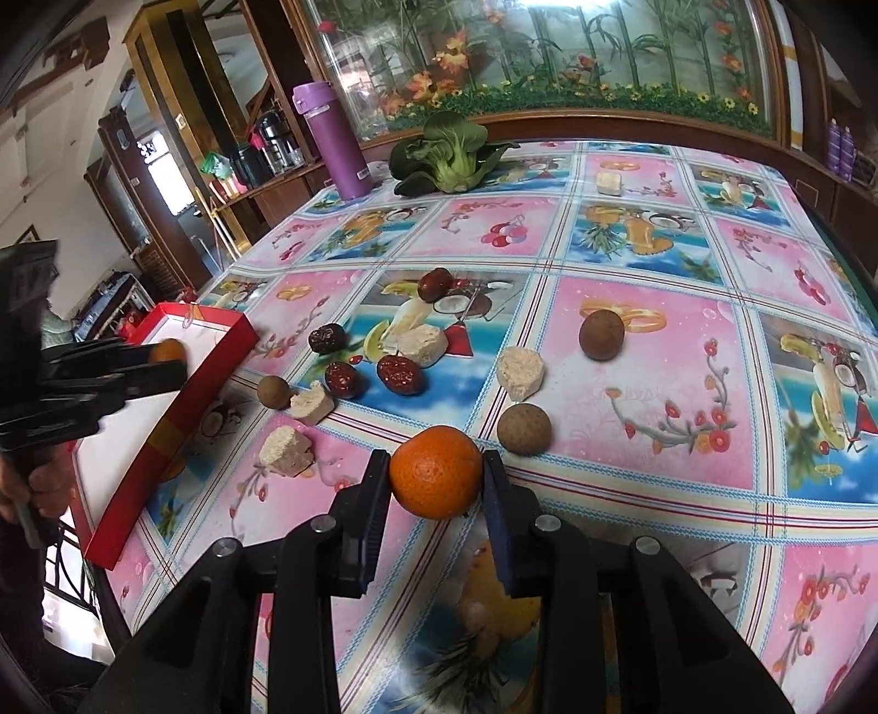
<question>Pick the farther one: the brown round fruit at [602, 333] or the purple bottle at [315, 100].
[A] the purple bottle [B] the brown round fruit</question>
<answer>[A] the purple bottle</answer>
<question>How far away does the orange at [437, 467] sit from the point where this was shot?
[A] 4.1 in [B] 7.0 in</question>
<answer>[A] 4.1 in</answer>
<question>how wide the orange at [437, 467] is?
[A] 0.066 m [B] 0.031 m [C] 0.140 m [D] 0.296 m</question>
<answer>[B] 0.031 m</answer>
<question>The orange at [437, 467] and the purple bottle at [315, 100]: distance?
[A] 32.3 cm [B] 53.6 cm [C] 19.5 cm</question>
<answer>[B] 53.6 cm</answer>
